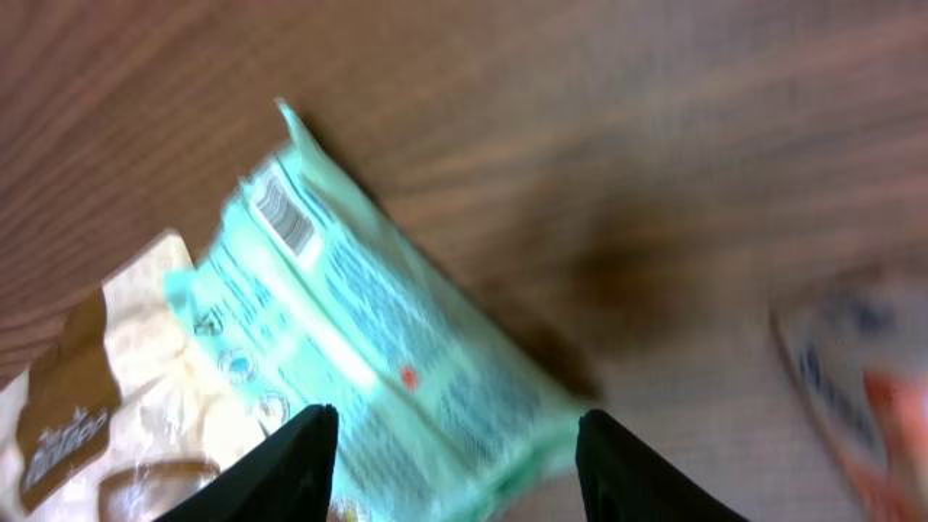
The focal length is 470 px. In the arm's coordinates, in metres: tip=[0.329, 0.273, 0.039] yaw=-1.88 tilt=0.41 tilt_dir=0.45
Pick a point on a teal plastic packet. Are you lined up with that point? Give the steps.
Teal plastic packet: at (326, 318)
Spot straight below the gripper: (493, 377)
Offset right in the picture ≈ -0.047 m
Offset up in the picture ≈ 0.013 m
Picture right, in the arm's axes = (cos(yaw), sin(yaw)) = (cos(-1.88), sin(-1.88)) = (-0.304, -0.953)
Picture up, in the arm's axes = (-sin(yaw), cos(yaw)) = (0.953, -0.304)
Move = offset right × picture right + offset up × picture up = -0.047 × (-0.304, -0.953) + 0.013 × (0.953, -0.304) = (0.027, 0.041) m
Target = tip + move = (0.329, 0.273) + (0.027, 0.041) = (0.356, 0.314) m
Distance to move = √(0.027² + 0.041²) = 0.049 m
Lined up (within 0.02 m)? 0.049 ≥ 0.02, so no
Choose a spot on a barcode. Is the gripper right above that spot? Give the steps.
Barcode: at (292, 224)
Spot straight below the gripper: (493, 377)
Offset right in the picture ≈ -0.059 m
Offset up in the picture ≈ 0.039 m
Picture right, in the arm's axes = (cos(yaw), sin(yaw)) = (cos(-1.88), sin(-1.88)) = (-0.304, -0.953)
Picture up, in the arm's axes = (-sin(yaw), cos(yaw)) = (0.953, -0.304)
Move = offset right × picture right + offset up × picture up = -0.059 × (-0.304, -0.953) + 0.039 × (0.953, -0.304) = (0.055, 0.044) m
Target = tip + move = (0.329, 0.273) + (0.055, 0.044) = (0.384, 0.317) m
Distance to move = √(0.055² + 0.044²) = 0.070 m
Lined up (within 0.02 m)? 0.070 ≥ 0.02, so no
